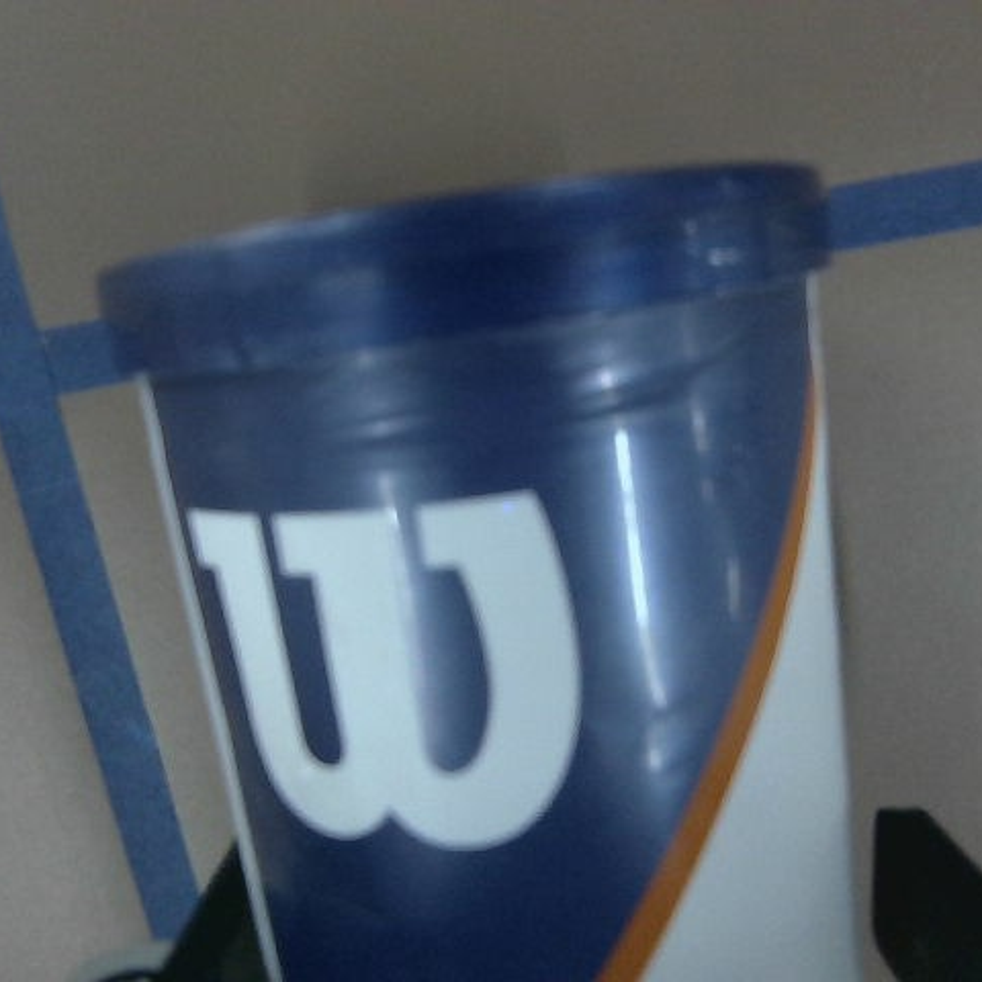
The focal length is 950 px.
Tell me the sideways distance I'd have to cover to line up with the bucket at x=504, y=614. No need to be exact.
-> left 1 centimeter
